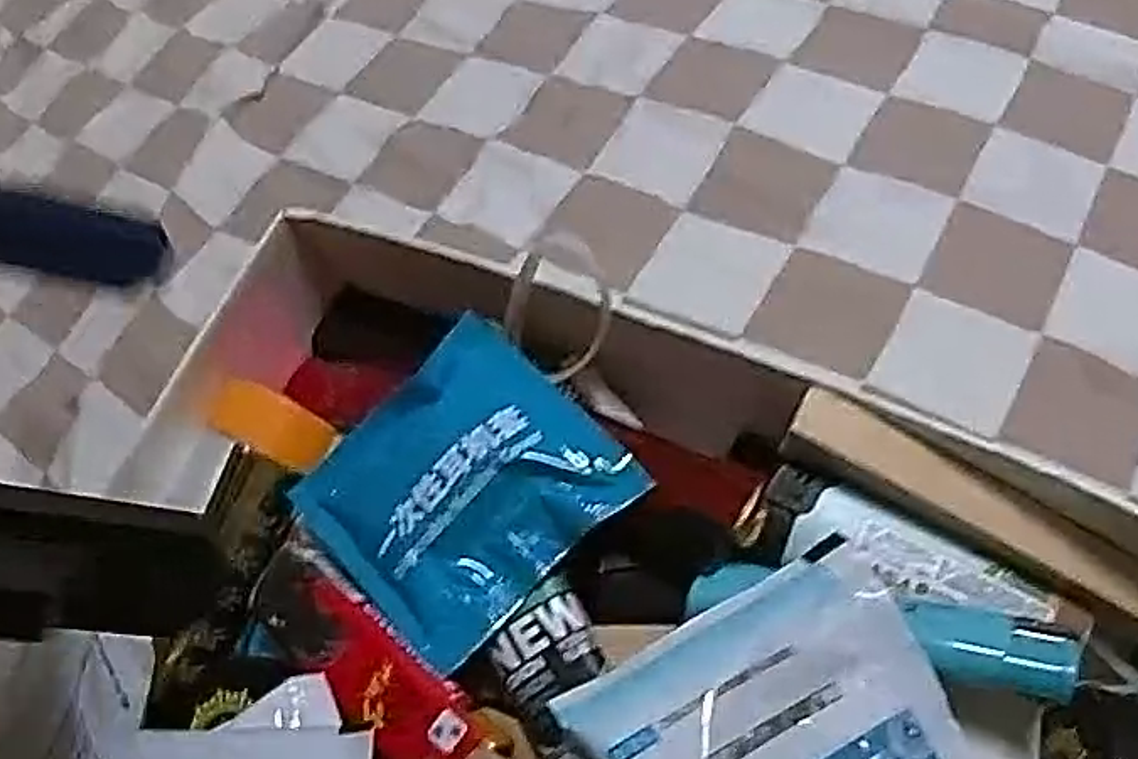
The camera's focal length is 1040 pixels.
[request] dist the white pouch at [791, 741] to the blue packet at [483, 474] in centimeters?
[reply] Approximately 9.0cm.
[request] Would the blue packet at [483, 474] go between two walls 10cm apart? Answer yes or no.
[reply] Yes.
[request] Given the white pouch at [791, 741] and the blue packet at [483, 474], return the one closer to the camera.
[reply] The white pouch is nearer the lens.
